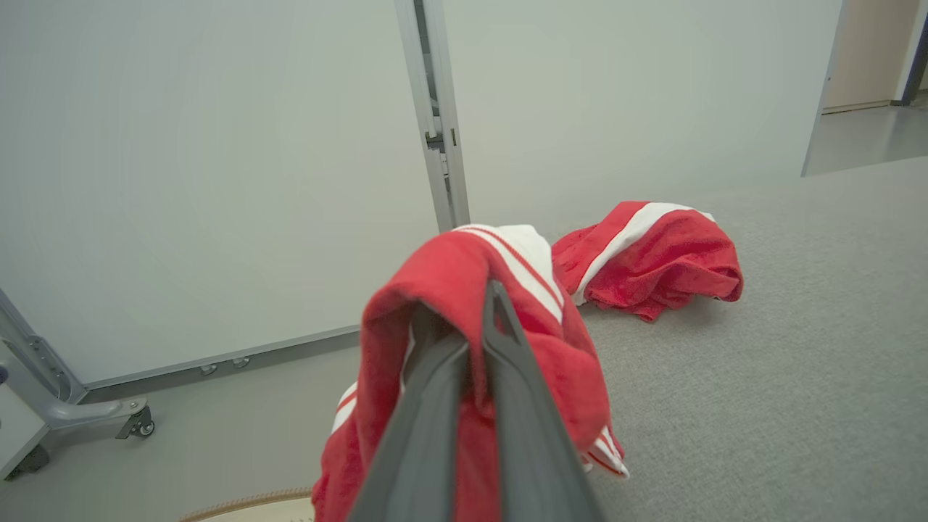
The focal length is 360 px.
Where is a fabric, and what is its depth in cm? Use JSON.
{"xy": [652, 258], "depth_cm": 31.9}
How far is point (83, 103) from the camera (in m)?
0.608
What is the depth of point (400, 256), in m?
0.838
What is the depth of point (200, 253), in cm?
75.9
